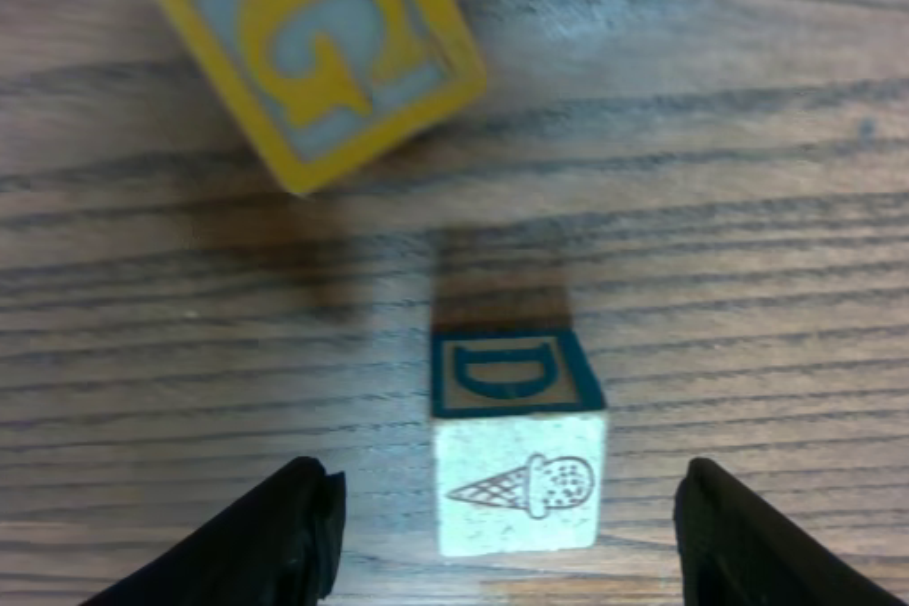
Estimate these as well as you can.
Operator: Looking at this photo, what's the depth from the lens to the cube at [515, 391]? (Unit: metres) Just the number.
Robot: 0.098
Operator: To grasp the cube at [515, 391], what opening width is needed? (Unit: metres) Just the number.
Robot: 0.028
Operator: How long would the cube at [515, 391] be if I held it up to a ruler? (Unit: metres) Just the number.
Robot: 0.040
